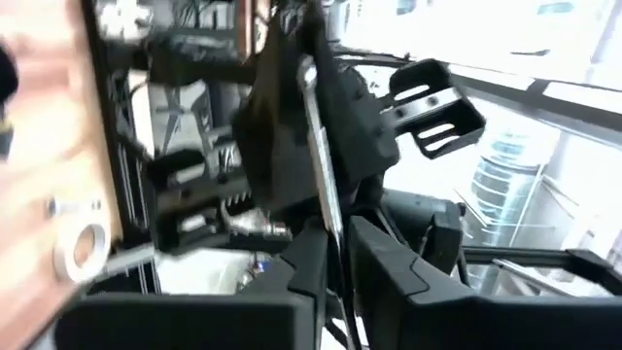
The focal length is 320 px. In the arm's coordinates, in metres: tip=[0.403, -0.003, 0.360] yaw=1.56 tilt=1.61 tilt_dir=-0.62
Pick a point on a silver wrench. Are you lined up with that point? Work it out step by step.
Silver wrench: pixel (307, 71)
Spot straight below the gripper: left of the image
Gap right in the image ≈ 0.031 m
Gap up in the image ≈ -0.045 m
Image right, in the arm's axes = (cos(yaw), sin(yaw)) = (cos(1.56), sin(1.56)) = (0.011, 1.000)
Image up, in the arm's axes = (-sin(yaw), cos(yaw)) = (-1.000, 0.011)
Move = gap right * image right + gap up * image up = 0.031 * (0.011, 1.000) + (-0.045) * (-1.000, 0.011) = (0.045, 0.031) m
Goal = tip + move = (0.403, -0.003) + (0.045, 0.031) = (0.448, 0.028) m
Distance to move = sqrt(0.045^2 + 0.031^2) = 0.055 m
Lined up (within 0.02 m)? 0.055 >= 0.02, so no
